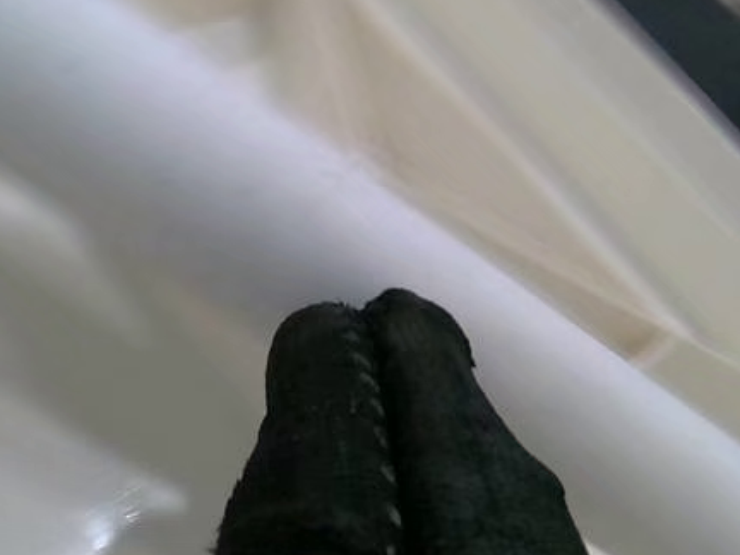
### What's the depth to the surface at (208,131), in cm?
9 centimeters

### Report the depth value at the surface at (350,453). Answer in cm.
6 centimeters

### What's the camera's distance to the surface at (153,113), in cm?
9 centimeters

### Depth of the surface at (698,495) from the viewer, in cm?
11 centimeters

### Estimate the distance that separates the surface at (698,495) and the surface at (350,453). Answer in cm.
7 centimeters

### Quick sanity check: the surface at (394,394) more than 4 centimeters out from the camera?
yes

